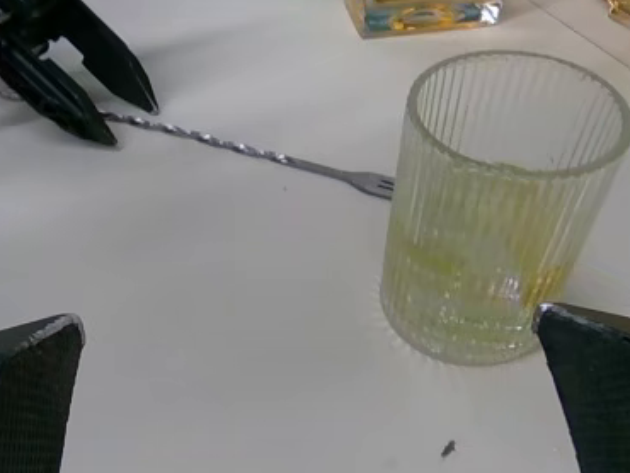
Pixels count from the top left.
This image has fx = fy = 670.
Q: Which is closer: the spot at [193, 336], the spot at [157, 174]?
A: spot at [193, 336]
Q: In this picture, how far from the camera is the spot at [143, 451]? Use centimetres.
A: 22.5
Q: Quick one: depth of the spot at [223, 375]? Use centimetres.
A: 25.0
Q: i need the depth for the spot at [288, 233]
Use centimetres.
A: 30.6
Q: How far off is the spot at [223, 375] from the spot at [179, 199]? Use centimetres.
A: 10.4
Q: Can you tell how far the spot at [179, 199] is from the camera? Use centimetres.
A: 32.0
